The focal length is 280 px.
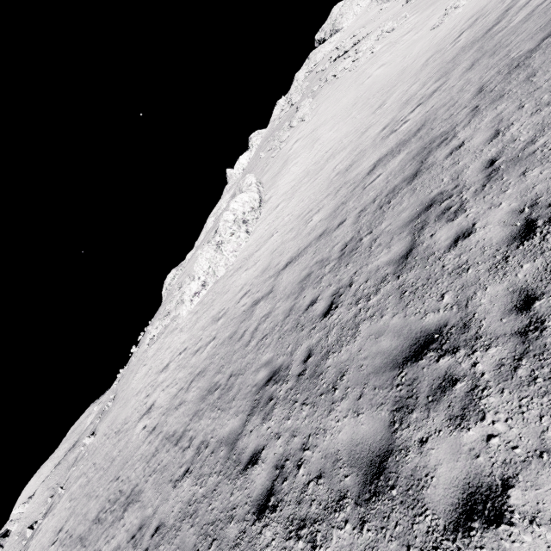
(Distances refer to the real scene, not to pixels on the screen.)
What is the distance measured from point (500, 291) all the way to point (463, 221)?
2.11 metres

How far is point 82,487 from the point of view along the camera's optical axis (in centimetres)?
1614

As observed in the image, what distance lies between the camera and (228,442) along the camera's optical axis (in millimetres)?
6707

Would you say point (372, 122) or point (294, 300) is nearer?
point (294, 300)

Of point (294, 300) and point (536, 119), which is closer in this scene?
point (536, 119)

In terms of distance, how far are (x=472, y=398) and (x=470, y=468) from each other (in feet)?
2.34

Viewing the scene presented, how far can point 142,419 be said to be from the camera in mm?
14961

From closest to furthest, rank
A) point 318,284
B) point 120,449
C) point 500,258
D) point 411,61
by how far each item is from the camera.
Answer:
1. point 500,258
2. point 318,284
3. point 120,449
4. point 411,61

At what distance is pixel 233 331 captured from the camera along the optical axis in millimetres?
12406

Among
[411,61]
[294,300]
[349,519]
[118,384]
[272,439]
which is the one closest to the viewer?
[349,519]

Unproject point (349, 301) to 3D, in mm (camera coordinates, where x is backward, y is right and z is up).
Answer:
(-6582, 1759, -627)

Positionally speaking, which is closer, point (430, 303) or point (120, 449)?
point (430, 303)

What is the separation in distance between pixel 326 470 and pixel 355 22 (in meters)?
78.5

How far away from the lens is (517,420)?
2617 mm

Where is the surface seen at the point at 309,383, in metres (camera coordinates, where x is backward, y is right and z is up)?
(-5.66, 0.70, -2.22)

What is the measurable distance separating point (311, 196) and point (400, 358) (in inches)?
552

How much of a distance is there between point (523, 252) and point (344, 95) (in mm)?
27329

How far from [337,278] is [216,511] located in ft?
19.5

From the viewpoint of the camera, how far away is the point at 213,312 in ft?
55.8

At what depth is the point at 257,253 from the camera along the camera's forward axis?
17.8 metres

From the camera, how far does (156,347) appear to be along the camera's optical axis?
2281 cm

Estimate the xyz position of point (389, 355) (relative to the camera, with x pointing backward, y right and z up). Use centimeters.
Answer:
(-445, 184, -129)

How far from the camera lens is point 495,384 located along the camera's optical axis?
298cm
